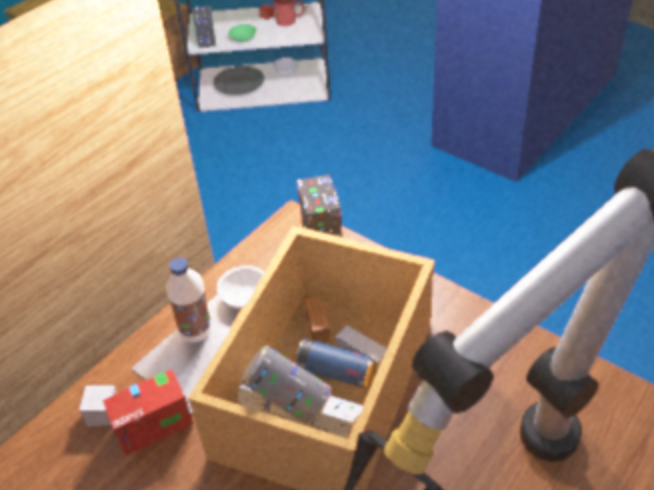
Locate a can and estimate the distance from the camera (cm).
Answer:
(337,363), 138.4 cm

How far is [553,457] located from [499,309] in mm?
376

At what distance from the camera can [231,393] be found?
1.329 m

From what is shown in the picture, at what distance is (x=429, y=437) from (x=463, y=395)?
78 millimetres

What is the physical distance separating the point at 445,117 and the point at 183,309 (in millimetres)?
1613

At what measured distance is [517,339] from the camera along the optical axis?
1025 millimetres

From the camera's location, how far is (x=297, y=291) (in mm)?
1514

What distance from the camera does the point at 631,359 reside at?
7.327 ft

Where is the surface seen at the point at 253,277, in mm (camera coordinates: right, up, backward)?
(-141, -61, -1576)

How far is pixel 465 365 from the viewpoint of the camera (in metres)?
1.016

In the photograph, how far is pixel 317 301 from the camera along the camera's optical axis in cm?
149.5

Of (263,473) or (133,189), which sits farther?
(133,189)

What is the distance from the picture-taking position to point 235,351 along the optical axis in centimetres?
130.3

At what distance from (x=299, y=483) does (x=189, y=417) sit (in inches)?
8.69

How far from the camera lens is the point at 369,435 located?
1120 mm

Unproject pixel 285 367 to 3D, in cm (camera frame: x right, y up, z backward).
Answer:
(-6.1, -17.9, -120.9)

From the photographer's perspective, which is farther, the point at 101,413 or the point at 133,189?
the point at 133,189
